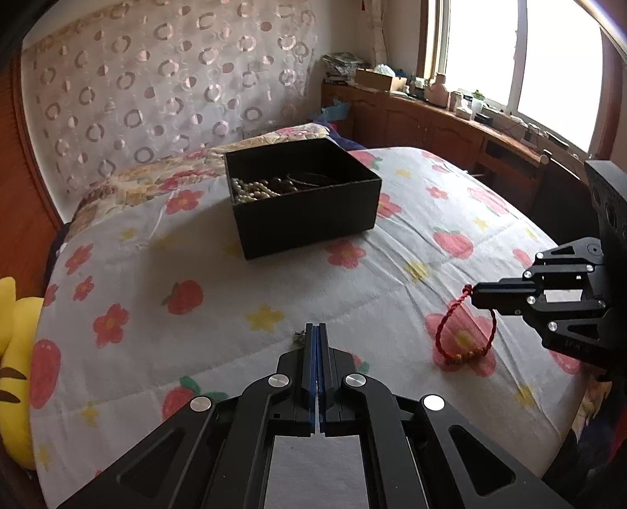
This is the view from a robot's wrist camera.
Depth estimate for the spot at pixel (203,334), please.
About 15.9 centimeters.
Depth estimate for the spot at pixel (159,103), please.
About 131.8 centimeters.
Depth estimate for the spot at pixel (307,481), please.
About 9.2 centimeters.
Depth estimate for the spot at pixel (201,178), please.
About 92.7 centimeters.
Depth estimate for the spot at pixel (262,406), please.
About 6.4 centimeters.
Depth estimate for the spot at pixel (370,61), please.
About 163.6 centimeters.
